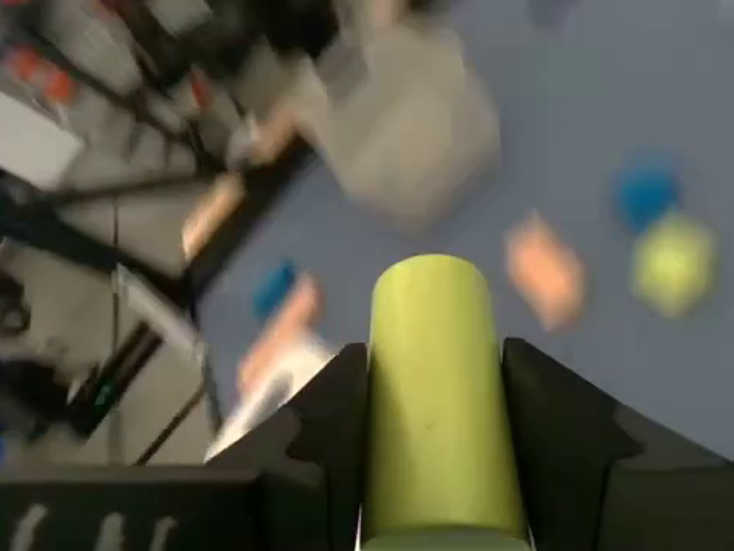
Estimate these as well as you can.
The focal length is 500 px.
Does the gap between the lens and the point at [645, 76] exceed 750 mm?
No.
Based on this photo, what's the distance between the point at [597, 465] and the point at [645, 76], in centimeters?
Roughly 36.1 cm.
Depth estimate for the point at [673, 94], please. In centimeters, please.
Roughly 32.0 cm.
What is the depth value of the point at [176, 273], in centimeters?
Roughly 65.5 cm.
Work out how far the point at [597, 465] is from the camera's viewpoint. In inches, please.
Roughly 2.5 in.
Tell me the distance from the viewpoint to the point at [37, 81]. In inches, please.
Roughly 81.8 in.
